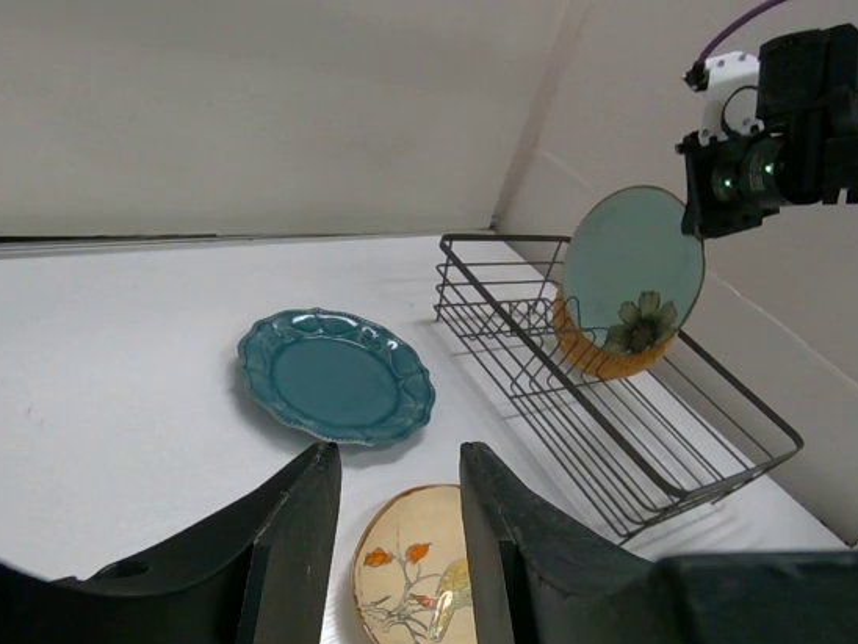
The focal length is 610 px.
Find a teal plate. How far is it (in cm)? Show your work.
Location: (331, 375)
Edge pixels: (243, 339), (429, 413)
Apparent span = √((429 − 243)² + (413 − 339)²) = 200 px
Physical span ≈ 20.1 cm
Depth = focal length × physical span ÷ apparent span = 610 × 20.1 ÷ 200 = 61.3 cm
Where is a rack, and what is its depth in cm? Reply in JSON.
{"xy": [655, 445], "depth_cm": 75.2}
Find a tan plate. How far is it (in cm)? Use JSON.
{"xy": [410, 564], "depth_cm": 49.9}
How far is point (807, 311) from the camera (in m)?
0.77
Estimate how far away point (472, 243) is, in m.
1.00
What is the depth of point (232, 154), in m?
0.73
